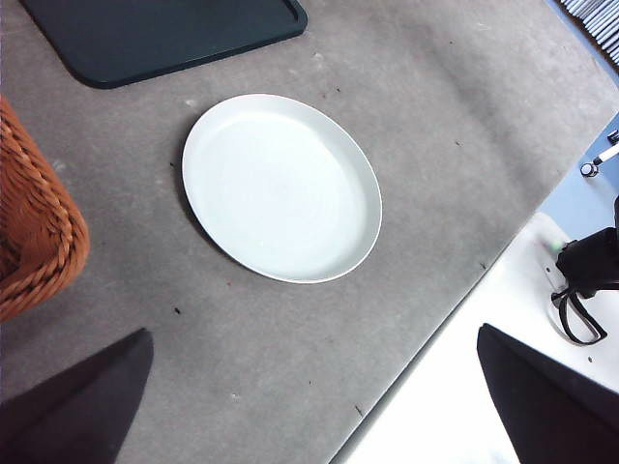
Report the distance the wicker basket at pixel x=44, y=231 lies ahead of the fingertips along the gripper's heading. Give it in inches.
5.3 in along the approach axis.
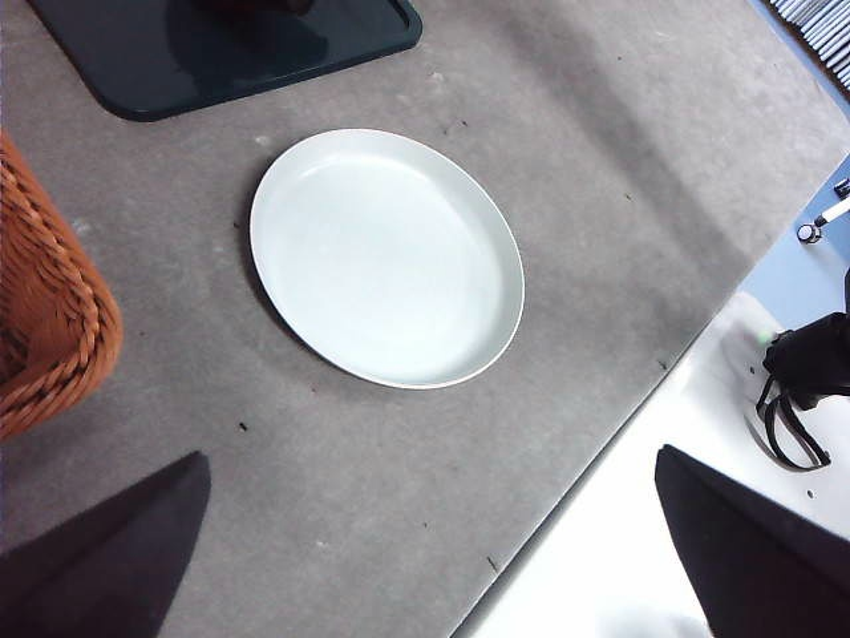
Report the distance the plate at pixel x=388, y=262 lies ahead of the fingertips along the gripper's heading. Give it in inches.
11.0 in along the approach axis.
